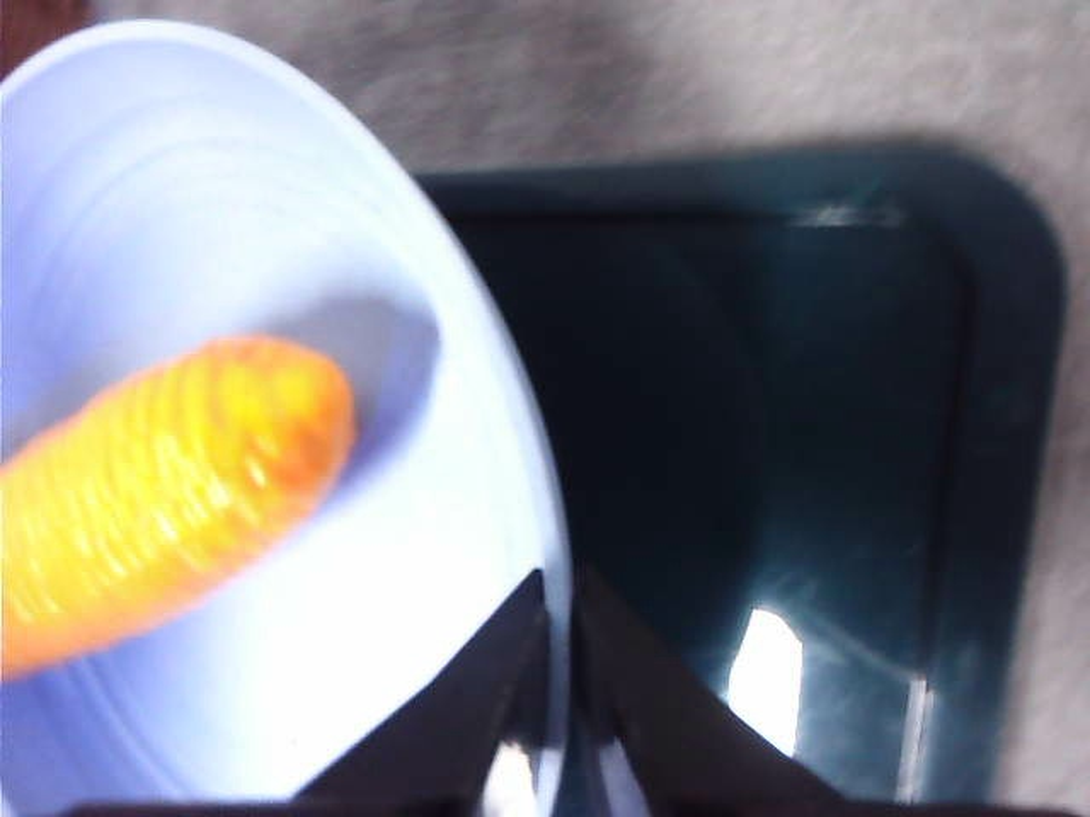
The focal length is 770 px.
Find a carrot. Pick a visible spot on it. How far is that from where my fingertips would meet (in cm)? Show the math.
Where the fingertips would meet: pixel (564, 590), depth ≈ 12.3 cm
Carrot: pixel (138, 502), depth ≈ 13.3 cm
Ahead = object depth - fingertip depth = 13.3 - 12.3 = 1.0 cm
Right of the fingertips ≈ -7.3 cm
Down from the fingertips ≈ -1.3 cm
Straight-line distance = sqrt(ahead^2 + right^2 + down^2) = sqrt(1.0^2 + (-7.3)^2 + (-1.3)^2) = 7.5 cm
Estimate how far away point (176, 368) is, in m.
0.14
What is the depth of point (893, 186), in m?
0.13
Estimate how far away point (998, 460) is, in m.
0.13
